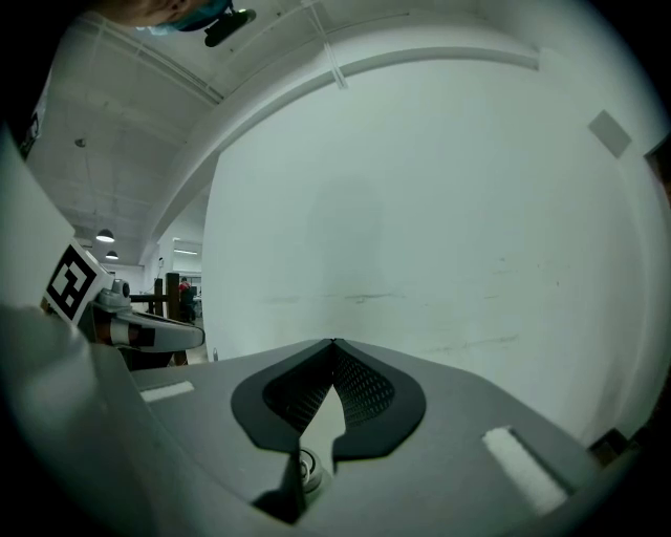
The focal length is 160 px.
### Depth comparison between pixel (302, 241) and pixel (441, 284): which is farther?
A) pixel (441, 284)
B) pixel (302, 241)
B)

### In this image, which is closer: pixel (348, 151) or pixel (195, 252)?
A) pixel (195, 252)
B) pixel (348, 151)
B)

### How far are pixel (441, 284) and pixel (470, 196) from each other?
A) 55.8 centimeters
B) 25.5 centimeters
B)

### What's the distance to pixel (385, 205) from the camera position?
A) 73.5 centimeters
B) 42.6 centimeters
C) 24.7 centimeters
B)

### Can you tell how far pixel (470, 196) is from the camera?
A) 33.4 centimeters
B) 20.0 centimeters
A)

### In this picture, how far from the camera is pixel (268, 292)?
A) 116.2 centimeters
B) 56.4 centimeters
B)

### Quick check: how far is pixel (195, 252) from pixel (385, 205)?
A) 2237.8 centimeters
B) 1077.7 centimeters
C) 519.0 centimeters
C)

